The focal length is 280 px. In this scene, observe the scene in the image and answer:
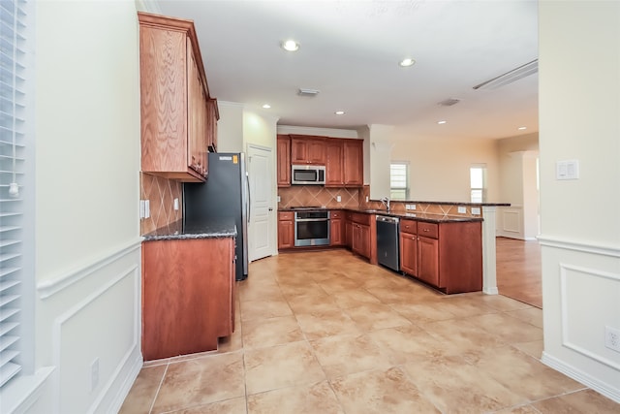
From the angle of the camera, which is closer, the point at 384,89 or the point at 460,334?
the point at 460,334

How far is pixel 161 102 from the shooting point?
1.86 meters

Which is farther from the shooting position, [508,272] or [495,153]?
[495,153]

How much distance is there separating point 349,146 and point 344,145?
4.5 inches

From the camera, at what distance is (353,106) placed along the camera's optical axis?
455 centimetres

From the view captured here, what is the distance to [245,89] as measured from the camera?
379cm

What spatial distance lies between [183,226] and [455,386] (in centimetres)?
229

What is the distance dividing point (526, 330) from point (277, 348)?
6.54 feet

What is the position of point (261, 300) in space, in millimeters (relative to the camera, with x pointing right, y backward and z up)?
(-518, -2945, -985)

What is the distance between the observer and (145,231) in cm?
192

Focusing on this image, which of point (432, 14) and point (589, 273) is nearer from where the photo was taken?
point (589, 273)

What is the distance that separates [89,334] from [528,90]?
17.6 ft

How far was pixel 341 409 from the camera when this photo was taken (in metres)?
1.41

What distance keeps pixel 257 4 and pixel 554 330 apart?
305 cm

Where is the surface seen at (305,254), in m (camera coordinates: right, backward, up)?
(-0.08, -5.27, -0.90)

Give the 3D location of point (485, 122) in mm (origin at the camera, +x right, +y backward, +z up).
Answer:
(3547, -5609, 1700)

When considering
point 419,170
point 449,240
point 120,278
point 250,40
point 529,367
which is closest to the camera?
point 120,278

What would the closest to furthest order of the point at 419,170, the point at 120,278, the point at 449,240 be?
the point at 120,278 → the point at 449,240 → the point at 419,170

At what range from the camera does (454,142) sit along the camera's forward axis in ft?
23.4

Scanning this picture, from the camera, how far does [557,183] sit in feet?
5.57

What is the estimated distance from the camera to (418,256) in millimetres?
3424

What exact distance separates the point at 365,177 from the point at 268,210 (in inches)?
89.2

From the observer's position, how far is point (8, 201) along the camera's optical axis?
773 mm
